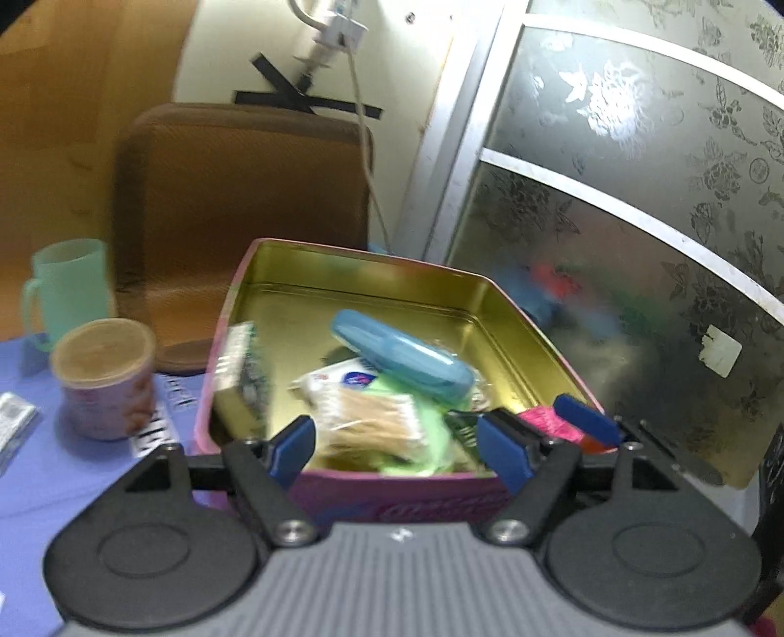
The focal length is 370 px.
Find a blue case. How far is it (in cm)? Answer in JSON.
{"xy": [402, 360], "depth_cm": 29.8}
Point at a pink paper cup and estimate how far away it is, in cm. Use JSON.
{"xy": [102, 377], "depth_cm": 17.4}
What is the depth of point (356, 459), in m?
0.227
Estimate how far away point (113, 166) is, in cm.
27.4
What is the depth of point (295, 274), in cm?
41.9
